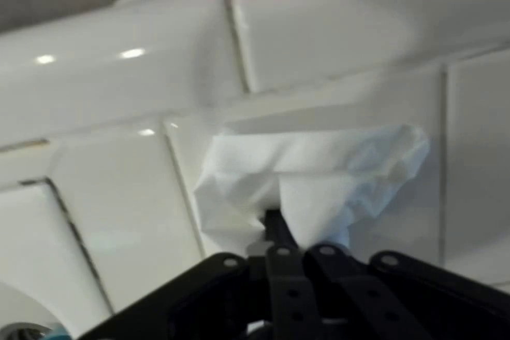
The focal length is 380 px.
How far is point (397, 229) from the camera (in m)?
0.171
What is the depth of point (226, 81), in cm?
14.5
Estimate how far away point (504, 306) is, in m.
0.099
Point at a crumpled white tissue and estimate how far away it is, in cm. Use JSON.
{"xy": [324, 176], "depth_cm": 15.1}
